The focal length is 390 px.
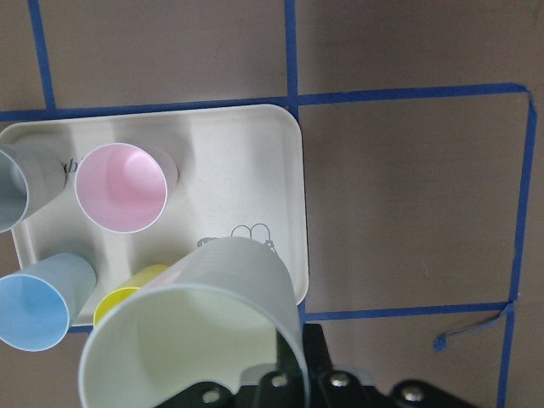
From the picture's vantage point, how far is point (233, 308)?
20.7cm

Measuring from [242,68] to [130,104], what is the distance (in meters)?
0.117

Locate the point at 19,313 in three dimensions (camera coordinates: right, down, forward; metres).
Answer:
(-0.243, 0.103, 0.376)

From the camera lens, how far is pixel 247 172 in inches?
16.06

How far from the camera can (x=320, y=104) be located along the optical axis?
0.393 metres

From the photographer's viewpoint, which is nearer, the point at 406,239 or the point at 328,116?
the point at 328,116

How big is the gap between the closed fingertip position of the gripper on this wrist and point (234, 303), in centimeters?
5.8

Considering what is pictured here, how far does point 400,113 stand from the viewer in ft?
1.298

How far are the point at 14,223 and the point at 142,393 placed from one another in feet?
0.843

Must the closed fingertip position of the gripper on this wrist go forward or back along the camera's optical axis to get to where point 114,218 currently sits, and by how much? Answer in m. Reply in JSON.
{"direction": "forward", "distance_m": 0.187}

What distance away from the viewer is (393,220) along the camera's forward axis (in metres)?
0.423

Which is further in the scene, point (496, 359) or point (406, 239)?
point (496, 359)

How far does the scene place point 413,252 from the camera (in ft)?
1.418

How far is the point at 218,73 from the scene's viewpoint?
1.261 feet

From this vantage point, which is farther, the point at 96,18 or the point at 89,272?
the point at 89,272

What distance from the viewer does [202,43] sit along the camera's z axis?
37.7cm

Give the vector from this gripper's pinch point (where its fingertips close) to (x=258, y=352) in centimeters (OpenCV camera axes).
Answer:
(-2.0, 1.5, 3.6)

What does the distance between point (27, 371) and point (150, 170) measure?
291 mm

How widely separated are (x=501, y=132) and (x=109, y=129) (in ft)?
1.301

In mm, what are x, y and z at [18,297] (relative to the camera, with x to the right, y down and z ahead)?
(-245, 88, 377)

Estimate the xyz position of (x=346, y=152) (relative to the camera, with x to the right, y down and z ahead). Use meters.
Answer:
(0.074, -0.054, 0.405)

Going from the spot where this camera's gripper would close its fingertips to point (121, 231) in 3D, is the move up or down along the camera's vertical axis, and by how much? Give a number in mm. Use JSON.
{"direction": "up", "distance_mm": 35}

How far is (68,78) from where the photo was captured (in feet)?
1.259

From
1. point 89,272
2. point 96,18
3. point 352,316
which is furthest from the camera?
point 352,316

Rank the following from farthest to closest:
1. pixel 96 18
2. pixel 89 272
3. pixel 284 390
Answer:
pixel 89 272 → pixel 96 18 → pixel 284 390

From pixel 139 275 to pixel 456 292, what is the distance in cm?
34.3

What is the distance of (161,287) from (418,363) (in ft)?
1.396
